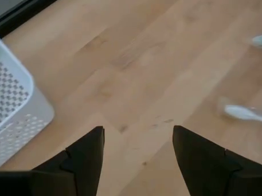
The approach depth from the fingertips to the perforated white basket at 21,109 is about 5.8 cm.
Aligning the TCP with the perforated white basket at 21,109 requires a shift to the left.
